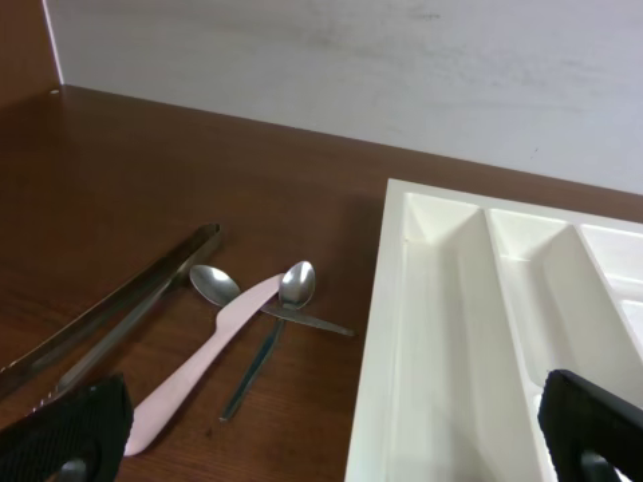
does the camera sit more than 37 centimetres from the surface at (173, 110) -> Yes
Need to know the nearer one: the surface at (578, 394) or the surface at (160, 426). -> surface at (578, 394)
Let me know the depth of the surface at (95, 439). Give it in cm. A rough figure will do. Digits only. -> 8
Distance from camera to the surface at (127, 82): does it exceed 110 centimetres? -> No
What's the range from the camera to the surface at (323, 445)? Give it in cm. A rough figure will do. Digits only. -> 25
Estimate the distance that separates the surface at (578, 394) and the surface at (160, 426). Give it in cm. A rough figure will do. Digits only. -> 23
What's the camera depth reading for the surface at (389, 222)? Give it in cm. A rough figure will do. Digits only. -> 36
